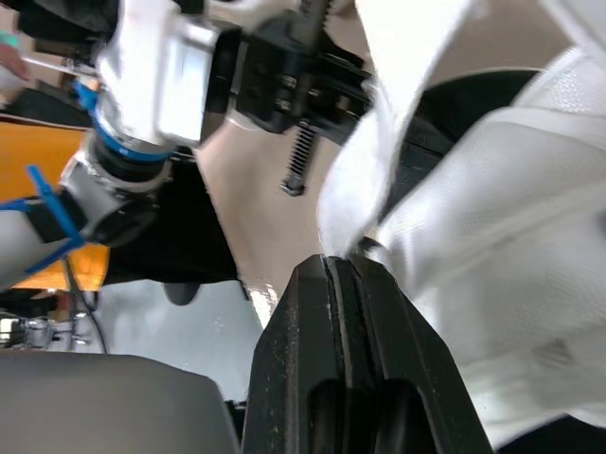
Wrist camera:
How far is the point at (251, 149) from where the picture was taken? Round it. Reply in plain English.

Somewhere near 0.33 metres.

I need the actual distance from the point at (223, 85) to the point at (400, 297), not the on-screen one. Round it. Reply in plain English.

That's roughly 0.12 metres.

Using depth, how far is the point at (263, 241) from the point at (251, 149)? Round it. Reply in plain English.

Close to 0.09 metres.

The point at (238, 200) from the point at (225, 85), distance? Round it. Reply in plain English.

Estimated: 0.18 metres.

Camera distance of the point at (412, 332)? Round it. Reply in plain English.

Its depth is about 0.06 metres.

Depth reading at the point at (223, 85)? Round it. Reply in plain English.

Roughly 0.16 metres from the viewpoint.

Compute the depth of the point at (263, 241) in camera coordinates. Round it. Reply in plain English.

The depth is 0.31 metres.

